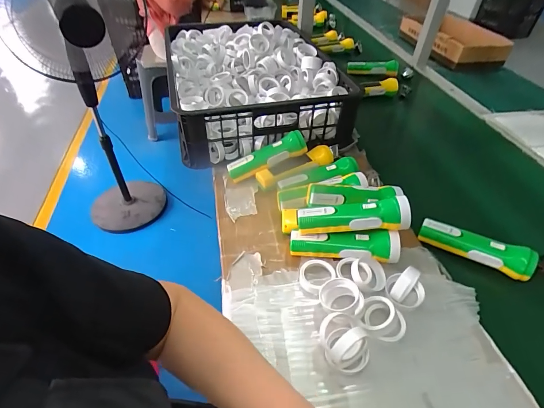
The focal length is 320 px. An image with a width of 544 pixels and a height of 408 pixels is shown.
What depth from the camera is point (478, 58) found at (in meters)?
1.11

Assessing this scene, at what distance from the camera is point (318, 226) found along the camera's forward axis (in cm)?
49.8

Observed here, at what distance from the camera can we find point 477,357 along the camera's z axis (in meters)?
0.41

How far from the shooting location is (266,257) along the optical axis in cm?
51.8

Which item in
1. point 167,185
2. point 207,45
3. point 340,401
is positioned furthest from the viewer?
point 167,185

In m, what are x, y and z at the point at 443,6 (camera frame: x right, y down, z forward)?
(0.562, -0.649, 1.055)

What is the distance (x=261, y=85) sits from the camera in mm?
779

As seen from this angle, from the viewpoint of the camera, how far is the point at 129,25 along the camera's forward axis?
81.71 inches

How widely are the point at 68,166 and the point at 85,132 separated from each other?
0.996 feet

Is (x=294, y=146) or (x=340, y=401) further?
(x=294, y=146)

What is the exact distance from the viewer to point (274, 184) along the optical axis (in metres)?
0.62

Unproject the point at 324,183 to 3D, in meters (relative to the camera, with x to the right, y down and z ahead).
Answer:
(0.096, -0.038, 0.585)

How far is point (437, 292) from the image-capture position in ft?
1.55

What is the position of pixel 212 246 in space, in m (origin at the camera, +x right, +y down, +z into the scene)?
(-0.271, 0.195, 1.460)

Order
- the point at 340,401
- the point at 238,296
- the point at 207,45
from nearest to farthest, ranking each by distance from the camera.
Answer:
the point at 340,401 → the point at 238,296 → the point at 207,45

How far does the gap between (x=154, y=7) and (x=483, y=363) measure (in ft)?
6.05

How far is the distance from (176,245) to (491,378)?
1.36m

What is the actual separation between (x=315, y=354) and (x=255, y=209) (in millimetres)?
275

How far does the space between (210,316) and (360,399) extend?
7.92 inches

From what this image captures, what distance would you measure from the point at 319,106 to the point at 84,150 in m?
2.31

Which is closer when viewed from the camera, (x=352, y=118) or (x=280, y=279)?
(x=280, y=279)

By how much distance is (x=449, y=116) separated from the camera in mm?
1010

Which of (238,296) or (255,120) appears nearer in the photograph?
(238,296)
